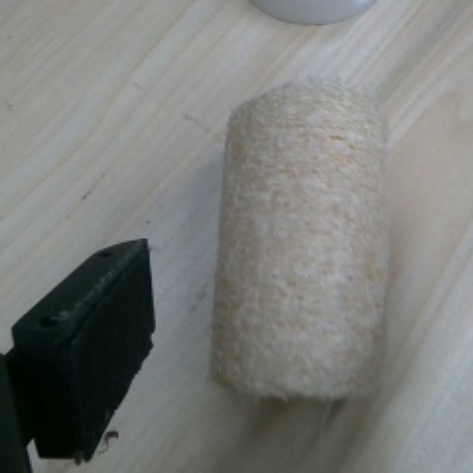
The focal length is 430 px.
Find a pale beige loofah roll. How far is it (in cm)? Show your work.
Position in the image: (302, 241)
Endpoints: (291, 397), (316, 79)
Size in pixels = √((316 - 291)² + (397 - 79)²) = 319 px
Physical size ≈ 7.9 cm
Distance = focal length · physical size / size in pixels = 430 · 7.9 / 319 = 10.6 cm
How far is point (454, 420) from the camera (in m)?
0.133
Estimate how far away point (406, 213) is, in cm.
15.2
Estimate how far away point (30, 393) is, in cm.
6.4
